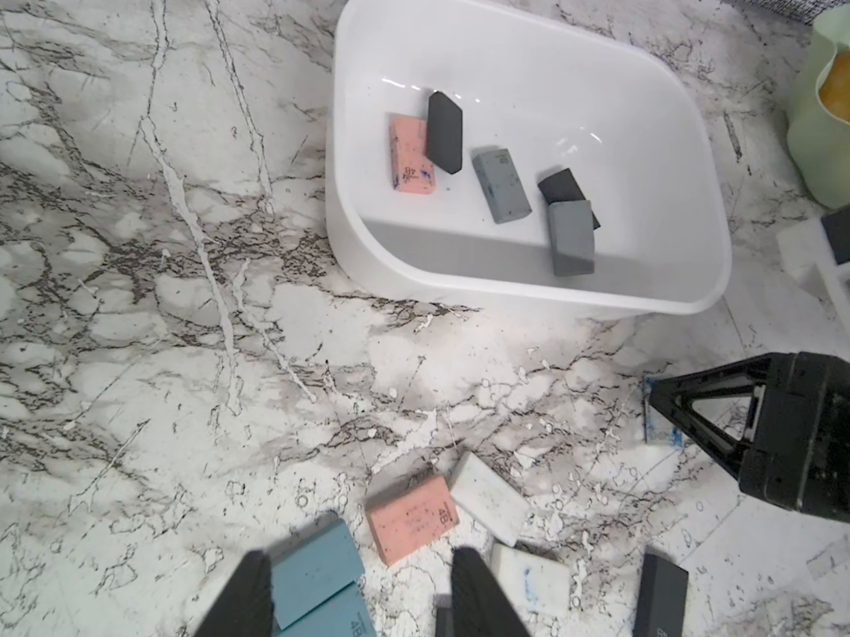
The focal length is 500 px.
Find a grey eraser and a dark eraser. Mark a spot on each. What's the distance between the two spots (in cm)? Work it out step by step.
Grey eraser: pixel (494, 165), depth ≈ 31.8 cm
Dark eraser: pixel (444, 113), depth ≈ 30.9 cm
Difference across the image ≈ 4.4 cm
Depth difference = 31.8 − 30.9 = 0.9 cm
Straight-line distance = √(difference across the image² + depth difference²) = √(4.4² + 0.9²) = 4.5 cm
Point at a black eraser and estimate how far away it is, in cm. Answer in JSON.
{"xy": [663, 576], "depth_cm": 28.1}
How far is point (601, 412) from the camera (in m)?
0.306
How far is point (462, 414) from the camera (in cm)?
27.7
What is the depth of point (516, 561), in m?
0.256
